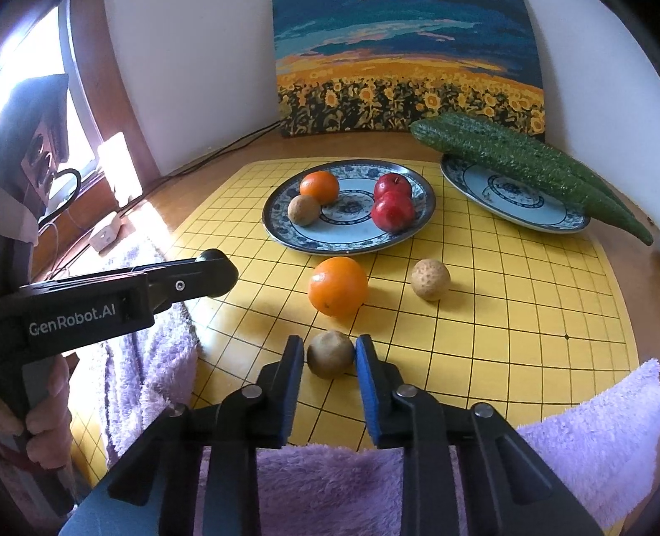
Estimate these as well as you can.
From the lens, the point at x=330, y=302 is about 13.5 cm away.
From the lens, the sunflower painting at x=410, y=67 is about 31.6 cm away.
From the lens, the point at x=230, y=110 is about 45.1 cm away.
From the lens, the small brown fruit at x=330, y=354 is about 11.5 cm away.
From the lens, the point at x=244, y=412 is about 6.6 cm away.
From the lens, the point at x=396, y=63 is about 31.9 cm away.
